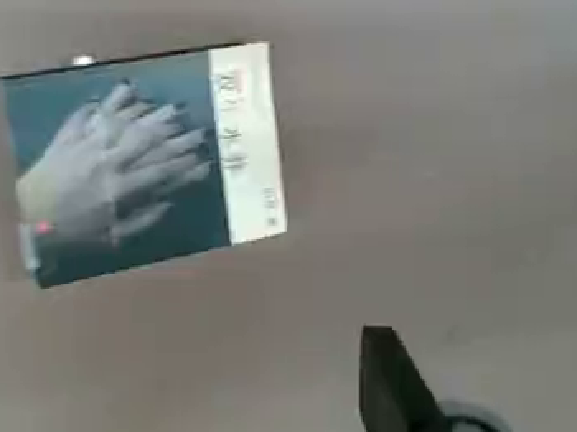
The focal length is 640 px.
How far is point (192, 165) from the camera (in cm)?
51.4
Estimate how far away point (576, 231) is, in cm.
65.0
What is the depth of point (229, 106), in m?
0.517
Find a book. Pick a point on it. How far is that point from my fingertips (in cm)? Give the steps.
Where the fingertips would meet: at (176, 335), depth ≈ 15.6 cm
Book: at (142, 164), depth ≈ 50.0 cm
Forward = object depth - fingertip depth = 50.0 - 15.6 = 34.4 cm
Right of the fingertips ≈ -4.5 cm
Down from the fingertips ≈ -2.3 cm
Straight-line distance = √(forward² + right² + down²) = √(34.4² + (-4.5)² + (-2.3)²) = 34.8 cm
